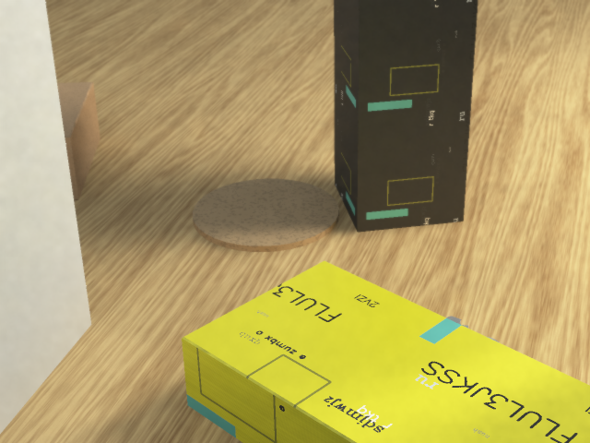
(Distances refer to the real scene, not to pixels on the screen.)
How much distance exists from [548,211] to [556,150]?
0.097m

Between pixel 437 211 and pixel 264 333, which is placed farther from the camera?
pixel 437 211

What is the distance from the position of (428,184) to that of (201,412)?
0.217 m

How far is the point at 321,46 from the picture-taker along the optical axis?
36.05 inches

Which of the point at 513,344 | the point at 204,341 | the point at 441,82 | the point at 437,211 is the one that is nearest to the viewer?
the point at 204,341

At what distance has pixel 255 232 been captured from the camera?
1.933ft

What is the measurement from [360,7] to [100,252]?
208mm

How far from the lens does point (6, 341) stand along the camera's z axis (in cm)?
43.3

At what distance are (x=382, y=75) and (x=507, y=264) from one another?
0.422ft

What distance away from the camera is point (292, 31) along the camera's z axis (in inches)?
37.74

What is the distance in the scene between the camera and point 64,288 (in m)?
0.479

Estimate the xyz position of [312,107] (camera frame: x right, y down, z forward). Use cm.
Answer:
(1.4, -9.1, 77.9)

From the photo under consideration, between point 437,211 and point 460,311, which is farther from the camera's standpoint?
point 437,211

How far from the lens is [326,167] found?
67.8 cm

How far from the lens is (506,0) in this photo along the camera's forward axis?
1.040m

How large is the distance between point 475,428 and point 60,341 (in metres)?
0.214

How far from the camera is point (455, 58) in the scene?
0.552m

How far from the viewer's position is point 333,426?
376 mm

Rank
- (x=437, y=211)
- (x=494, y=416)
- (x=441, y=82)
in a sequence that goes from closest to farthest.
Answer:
1. (x=494, y=416)
2. (x=441, y=82)
3. (x=437, y=211)

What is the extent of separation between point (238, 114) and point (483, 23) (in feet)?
1.069

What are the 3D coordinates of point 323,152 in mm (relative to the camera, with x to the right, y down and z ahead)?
(20, -49, 700)

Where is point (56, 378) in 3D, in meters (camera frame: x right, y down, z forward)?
(-0.115, 0.076, 0.471)
